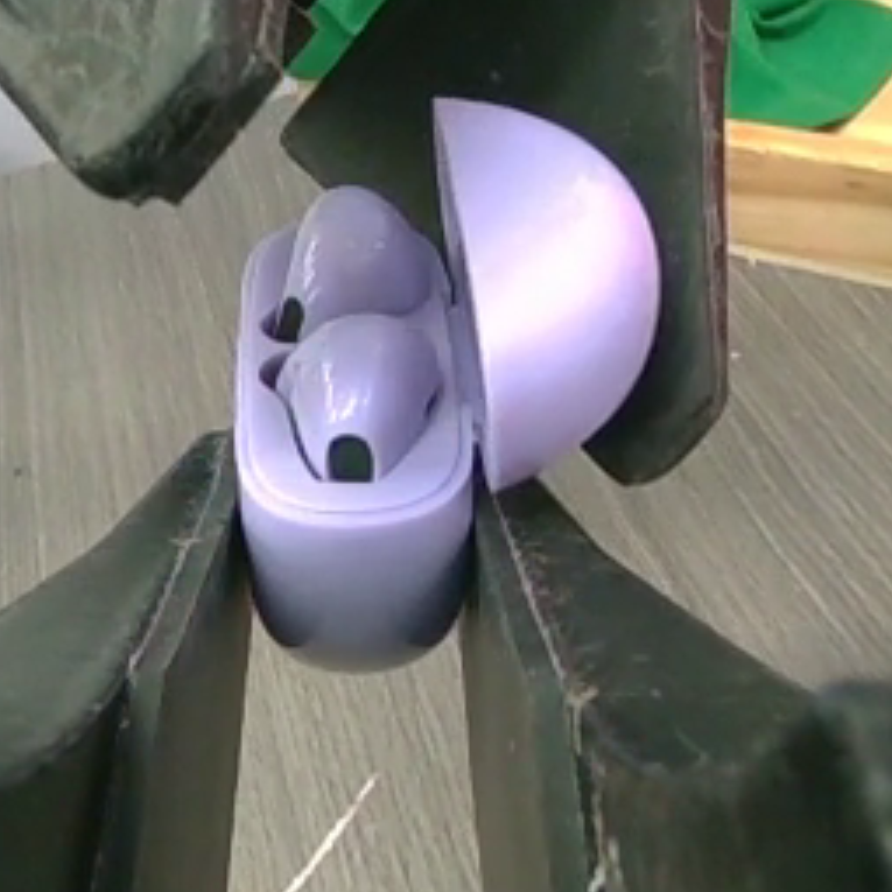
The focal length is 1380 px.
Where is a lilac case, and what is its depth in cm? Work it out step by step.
Pixel: (470, 372)
Endpoints: (253, 569), (579, 140)
Size in pixels = √((579 − 253)² + (569 − 140)²) = 539 px
Actual size ≈ 4.6 cm
Distance from the camera = focal length × actual size ÷ size in pixels = 1380 × 4.6 ÷ 539 = 11.8 cm
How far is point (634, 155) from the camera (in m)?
0.140
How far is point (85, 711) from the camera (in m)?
0.076
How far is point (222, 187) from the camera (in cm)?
64.5
